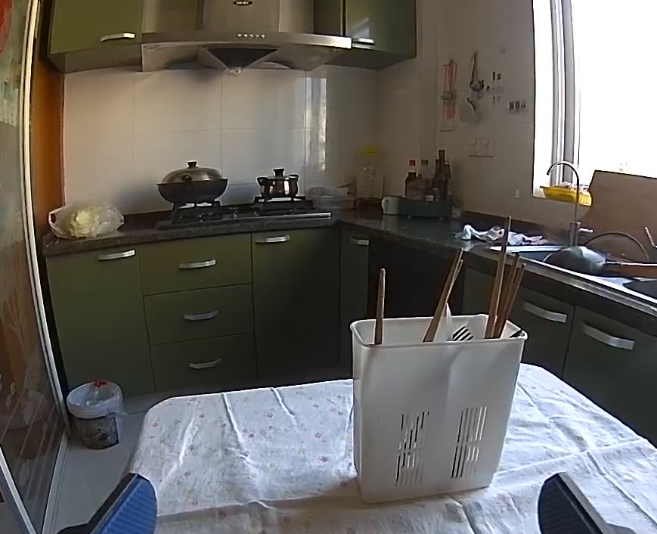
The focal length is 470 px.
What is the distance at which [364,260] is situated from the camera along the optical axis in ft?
6.15

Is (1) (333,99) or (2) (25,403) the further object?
(1) (333,99)

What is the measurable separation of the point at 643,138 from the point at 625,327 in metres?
0.96

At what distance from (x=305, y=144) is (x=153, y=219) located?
934mm

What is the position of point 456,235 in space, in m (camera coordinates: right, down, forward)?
(0.421, -0.112, 1.511)

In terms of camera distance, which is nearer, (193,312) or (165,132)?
(193,312)

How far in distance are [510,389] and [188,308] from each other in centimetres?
171.6

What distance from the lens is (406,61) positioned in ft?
7.74

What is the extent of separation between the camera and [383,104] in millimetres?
2614

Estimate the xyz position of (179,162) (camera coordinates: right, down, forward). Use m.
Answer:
(-0.770, -0.566, 2.315)

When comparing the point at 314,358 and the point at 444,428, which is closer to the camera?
the point at 444,428

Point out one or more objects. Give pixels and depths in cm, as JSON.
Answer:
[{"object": "dark green kitchen cabinets", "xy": [199, 300], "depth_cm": 192.2}]

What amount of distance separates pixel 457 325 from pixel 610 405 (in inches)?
24.49

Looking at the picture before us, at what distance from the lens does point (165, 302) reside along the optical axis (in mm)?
1867

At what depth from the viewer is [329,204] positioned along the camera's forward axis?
2542 millimetres

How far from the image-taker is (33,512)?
103.0 cm

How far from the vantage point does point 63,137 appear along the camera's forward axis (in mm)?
2052

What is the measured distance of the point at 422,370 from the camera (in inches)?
13.97
